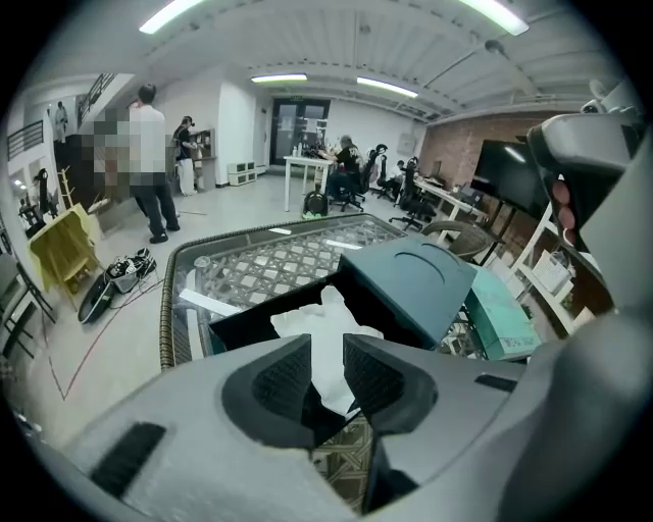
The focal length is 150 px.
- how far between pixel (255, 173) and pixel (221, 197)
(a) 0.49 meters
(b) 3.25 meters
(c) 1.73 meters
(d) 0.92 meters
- (c) 1.73 meters
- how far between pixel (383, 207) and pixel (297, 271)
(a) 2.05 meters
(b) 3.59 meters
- (b) 3.59 meters
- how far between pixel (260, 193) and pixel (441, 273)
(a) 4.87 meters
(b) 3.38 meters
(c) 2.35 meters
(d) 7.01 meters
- (b) 3.38 meters
